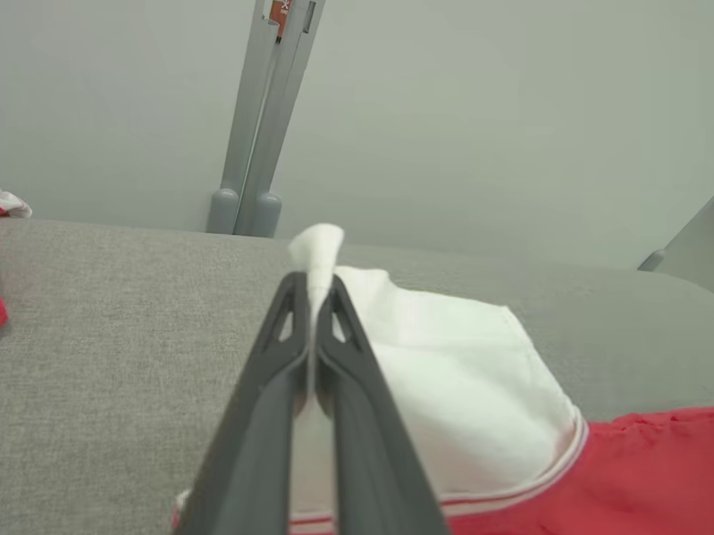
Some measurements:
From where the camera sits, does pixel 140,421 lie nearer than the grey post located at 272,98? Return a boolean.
true
